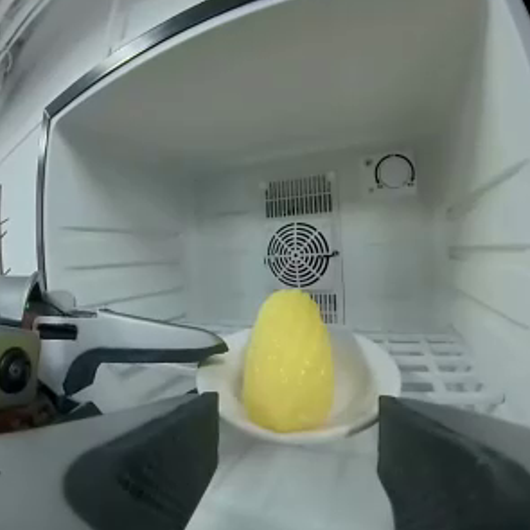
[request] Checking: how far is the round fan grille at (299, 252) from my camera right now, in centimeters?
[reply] about 35.1 centimeters
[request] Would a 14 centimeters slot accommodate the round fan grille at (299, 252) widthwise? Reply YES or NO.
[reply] YES
